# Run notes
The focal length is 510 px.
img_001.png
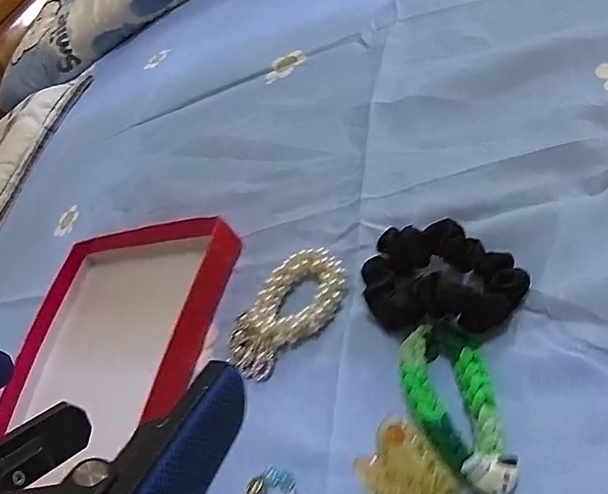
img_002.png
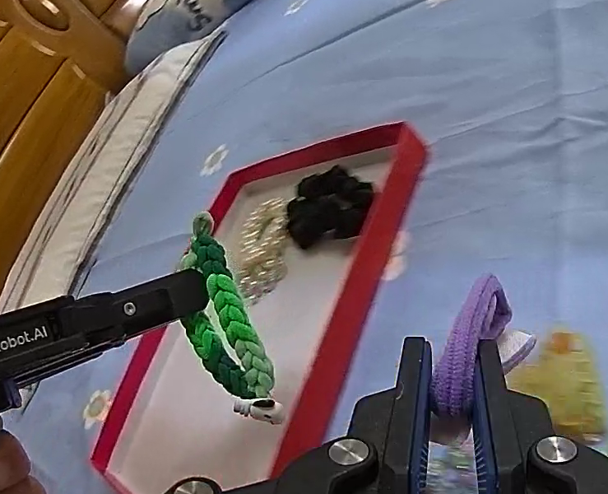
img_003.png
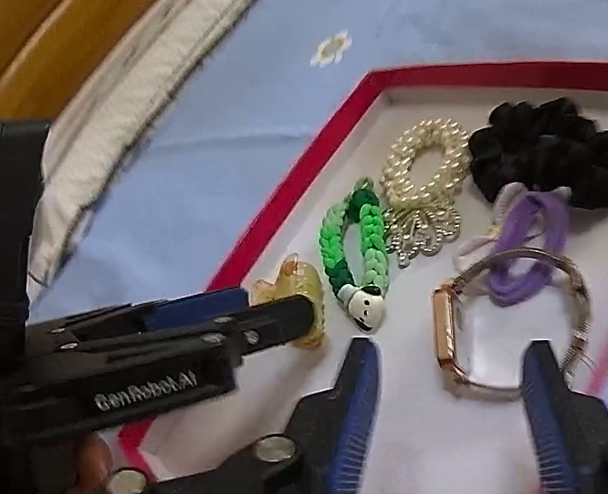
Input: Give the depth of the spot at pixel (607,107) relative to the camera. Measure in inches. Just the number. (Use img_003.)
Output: 8.4
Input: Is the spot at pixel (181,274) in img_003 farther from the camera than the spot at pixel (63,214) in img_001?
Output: No
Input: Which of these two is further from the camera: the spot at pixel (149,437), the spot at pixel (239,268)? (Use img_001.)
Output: spot at pixel (239,268)
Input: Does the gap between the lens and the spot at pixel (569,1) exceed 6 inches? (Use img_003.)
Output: Yes
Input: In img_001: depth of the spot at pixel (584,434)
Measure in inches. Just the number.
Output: 6.7
